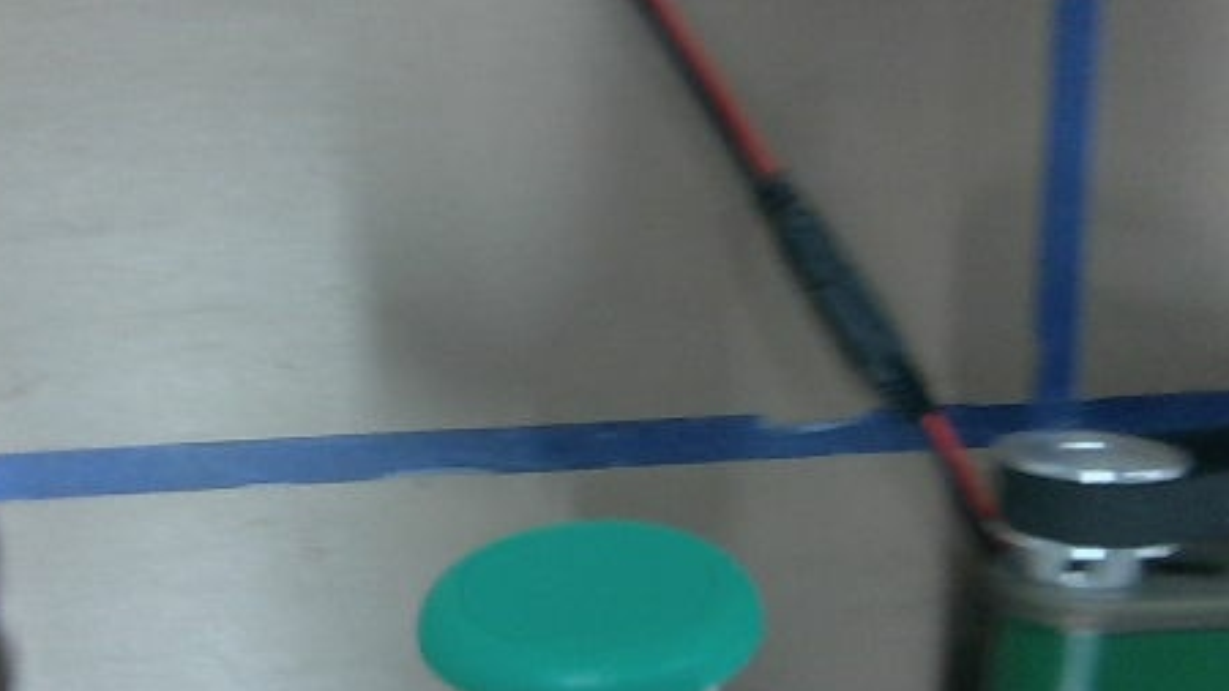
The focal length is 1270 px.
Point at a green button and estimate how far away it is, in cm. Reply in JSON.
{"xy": [599, 618], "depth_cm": 14.8}
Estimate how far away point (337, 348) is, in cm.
26.7
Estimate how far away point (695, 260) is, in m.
0.27
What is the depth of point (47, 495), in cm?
26.7
